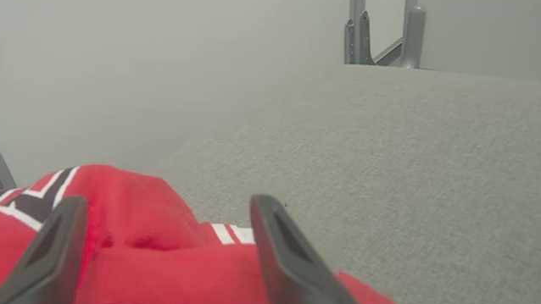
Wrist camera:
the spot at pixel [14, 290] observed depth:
6.8 cm
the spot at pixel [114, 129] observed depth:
68.5 cm
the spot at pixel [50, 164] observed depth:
60.1 cm
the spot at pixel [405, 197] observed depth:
34.3 cm
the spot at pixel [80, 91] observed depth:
61.7 cm
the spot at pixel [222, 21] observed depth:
82.9 cm
